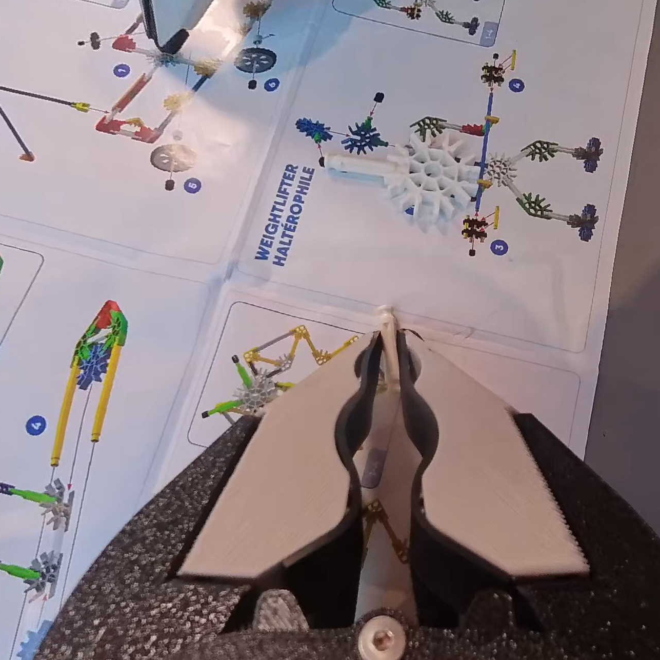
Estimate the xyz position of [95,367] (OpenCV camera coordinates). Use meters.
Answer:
(-0.083, 0.016, 0.167)

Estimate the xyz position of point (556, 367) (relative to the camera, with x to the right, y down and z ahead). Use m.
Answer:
(0.085, 0.015, 0.141)

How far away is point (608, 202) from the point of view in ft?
0.521

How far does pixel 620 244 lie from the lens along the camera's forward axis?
15.2 cm

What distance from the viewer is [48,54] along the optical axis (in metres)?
0.217

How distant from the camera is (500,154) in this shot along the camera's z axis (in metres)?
0.173

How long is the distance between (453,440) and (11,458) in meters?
0.157

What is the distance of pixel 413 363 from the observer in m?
0.116

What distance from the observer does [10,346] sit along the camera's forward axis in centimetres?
17.4

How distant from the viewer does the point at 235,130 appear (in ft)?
0.633

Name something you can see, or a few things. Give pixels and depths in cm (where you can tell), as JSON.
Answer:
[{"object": "large printed instruction sheet", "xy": [62, 218], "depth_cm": 18.9}, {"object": "white snowflake connector", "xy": [430, 178], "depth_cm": 16.9}, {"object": "thin white rod", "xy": [386, 321]}]

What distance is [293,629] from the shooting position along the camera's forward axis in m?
0.053

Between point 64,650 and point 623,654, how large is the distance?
0.074 m
